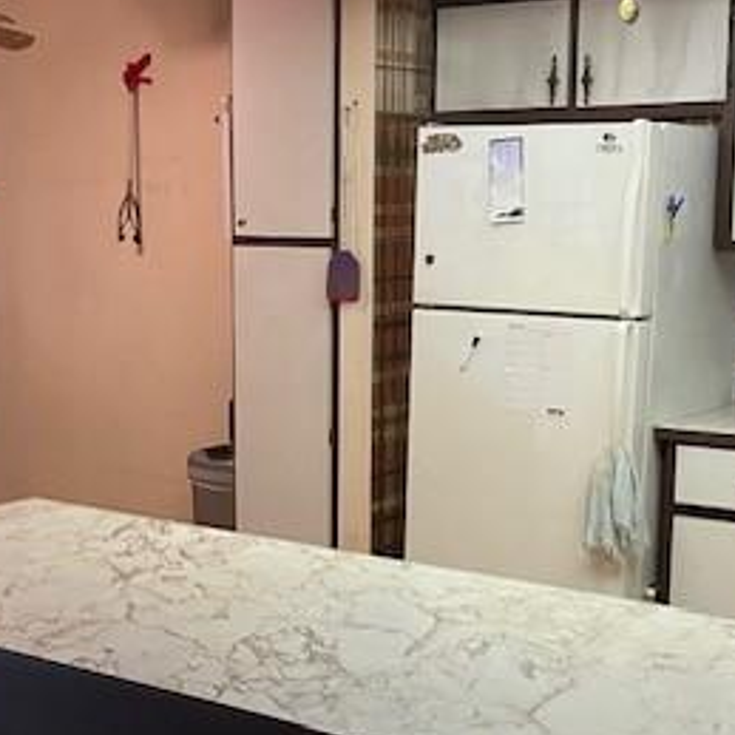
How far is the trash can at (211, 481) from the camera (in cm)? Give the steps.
Edge pixels: (212, 444), (213, 527)
True size ≈ 29.5 cm
Size in the image = √((213 - 212)² + (527 - 444)²) = 83 px
Focal length ≈ 1490 px
Distance from the camera = focal length · true size / size in the image = 1490 · 29.5 / 83 = 529.6 cm
